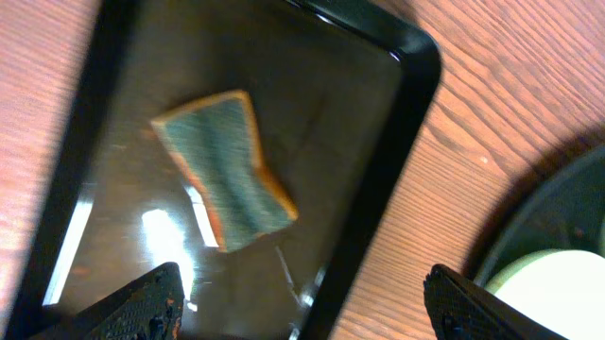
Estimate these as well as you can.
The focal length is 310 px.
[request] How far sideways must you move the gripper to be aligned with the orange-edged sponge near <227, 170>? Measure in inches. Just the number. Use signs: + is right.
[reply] -2
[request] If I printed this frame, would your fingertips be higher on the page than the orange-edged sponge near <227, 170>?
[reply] no
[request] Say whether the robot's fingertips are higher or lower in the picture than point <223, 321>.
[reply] higher
